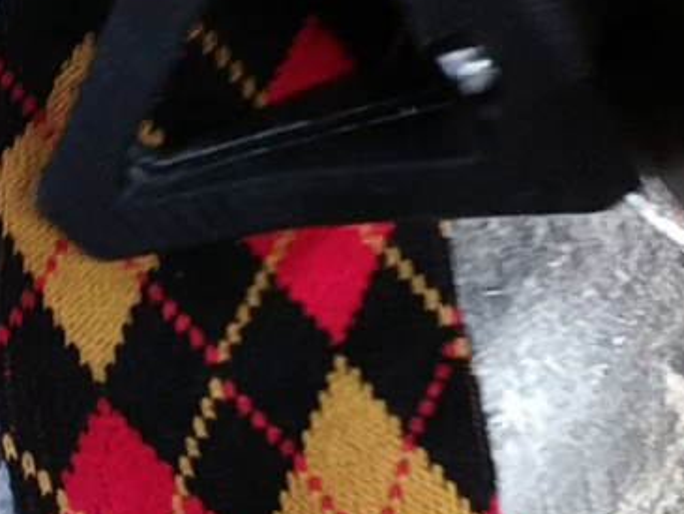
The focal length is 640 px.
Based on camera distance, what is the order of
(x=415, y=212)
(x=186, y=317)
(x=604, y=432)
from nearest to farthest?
(x=415, y=212) < (x=186, y=317) < (x=604, y=432)

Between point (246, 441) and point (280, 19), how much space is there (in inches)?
2.91

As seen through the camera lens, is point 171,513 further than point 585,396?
No

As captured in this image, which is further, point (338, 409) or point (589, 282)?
point (589, 282)

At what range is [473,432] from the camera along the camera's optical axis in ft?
0.361

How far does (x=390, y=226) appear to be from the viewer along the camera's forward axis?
116mm

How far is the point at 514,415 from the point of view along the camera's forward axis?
121 mm

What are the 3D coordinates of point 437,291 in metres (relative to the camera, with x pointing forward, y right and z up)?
(0.115, 0.017, -0.006)

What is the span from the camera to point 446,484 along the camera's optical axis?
0.348ft

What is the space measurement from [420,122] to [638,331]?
0.287 feet

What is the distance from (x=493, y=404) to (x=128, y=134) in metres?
0.084

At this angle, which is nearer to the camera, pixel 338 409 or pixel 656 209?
pixel 338 409

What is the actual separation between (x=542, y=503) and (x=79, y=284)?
0.096 meters

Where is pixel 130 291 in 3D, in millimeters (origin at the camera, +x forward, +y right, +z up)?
(99, -34, -5)

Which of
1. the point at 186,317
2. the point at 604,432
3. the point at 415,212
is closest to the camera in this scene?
the point at 415,212

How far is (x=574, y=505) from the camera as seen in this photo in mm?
120

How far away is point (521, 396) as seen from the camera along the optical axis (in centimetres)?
12.2

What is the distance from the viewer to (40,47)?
10.6 centimetres

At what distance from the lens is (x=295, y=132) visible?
81mm

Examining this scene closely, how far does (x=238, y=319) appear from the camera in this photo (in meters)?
0.103

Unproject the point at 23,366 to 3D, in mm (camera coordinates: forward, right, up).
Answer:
(93, -51, -17)

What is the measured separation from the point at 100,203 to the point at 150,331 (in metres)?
0.027

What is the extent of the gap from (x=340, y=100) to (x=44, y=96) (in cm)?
5.7
